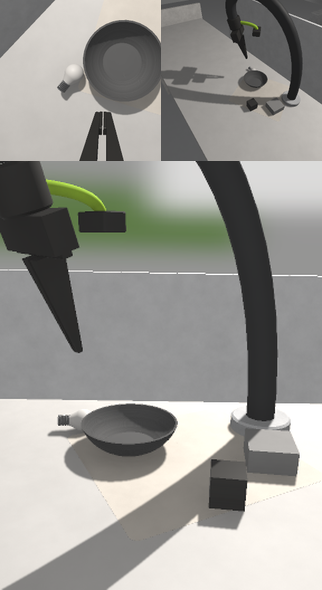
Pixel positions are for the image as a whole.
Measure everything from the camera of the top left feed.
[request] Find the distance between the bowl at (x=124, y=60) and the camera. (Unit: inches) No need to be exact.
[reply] In this image, the depth of the bowl at (x=124, y=60) is roughly 10 inches.
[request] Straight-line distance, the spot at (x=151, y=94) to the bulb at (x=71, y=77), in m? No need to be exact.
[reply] The distance separating the spot at (x=151, y=94) and the bulb at (x=71, y=77) is roughly 0.15 metres.
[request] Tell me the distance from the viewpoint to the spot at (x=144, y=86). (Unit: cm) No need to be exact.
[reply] The z-distance from the camera to the spot at (x=144, y=86) is 24 centimetres.
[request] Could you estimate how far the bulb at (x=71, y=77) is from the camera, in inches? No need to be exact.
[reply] The bulb at (x=71, y=77) appears at a camera distance of 10 inches.
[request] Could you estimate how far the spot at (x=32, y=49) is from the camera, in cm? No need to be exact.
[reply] The estimated depth of the spot at (x=32, y=49) from the camera is 30 centimetres.
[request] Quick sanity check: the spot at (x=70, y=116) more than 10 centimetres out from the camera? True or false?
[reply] True.
